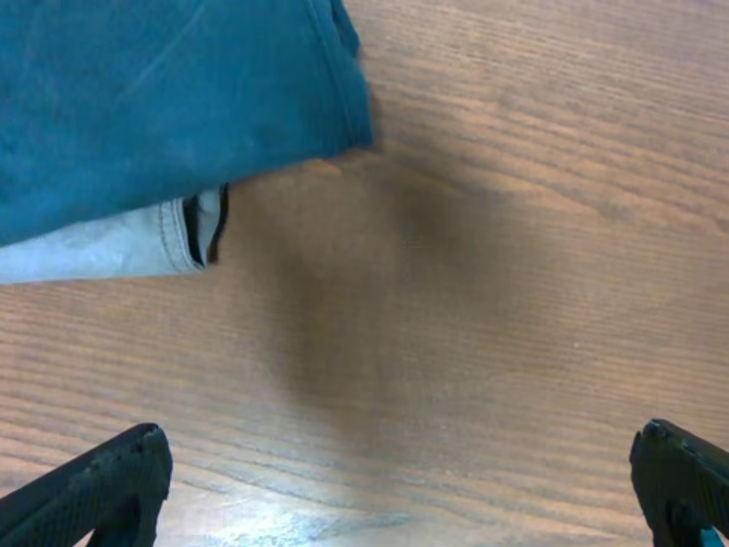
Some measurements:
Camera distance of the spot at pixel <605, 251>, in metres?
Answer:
The depth is 0.289 metres.
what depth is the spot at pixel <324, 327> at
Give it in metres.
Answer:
I'd estimate 0.270 metres.
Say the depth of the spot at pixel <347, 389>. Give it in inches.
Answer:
I'd say 10.3 inches.
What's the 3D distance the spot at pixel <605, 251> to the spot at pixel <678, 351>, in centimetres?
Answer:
~7.1 centimetres
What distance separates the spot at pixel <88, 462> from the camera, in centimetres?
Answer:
About 7.9 centimetres.
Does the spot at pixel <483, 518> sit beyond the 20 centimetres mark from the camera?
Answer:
yes
